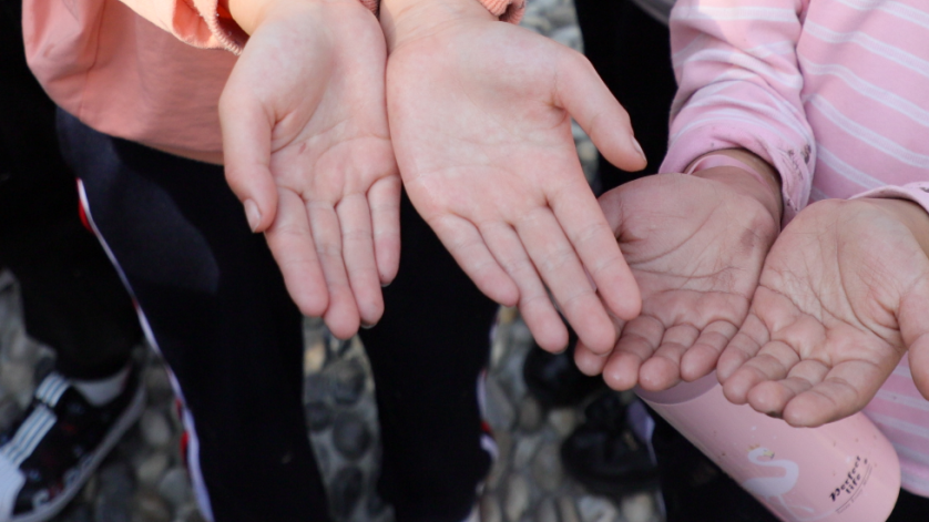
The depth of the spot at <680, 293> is 51 cm.
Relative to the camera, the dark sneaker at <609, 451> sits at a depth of 86 cm.
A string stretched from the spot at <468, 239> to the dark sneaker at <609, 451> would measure 40 cm.
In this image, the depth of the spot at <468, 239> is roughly 51 cm.
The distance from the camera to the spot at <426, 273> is 61 cm.
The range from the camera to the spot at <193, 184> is 58 cm.
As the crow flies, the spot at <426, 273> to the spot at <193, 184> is 13 cm.
